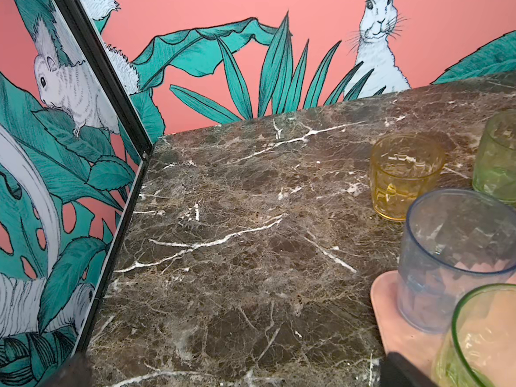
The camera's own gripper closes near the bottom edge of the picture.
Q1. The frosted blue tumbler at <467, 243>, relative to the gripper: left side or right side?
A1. Right, no doubt.

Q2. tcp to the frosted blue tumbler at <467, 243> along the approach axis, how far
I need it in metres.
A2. The frosted blue tumbler at <467, 243>: 0.163 meters.

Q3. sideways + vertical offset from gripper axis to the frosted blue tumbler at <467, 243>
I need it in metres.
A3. You'd move 0.220 meters right and 0.068 meters down.

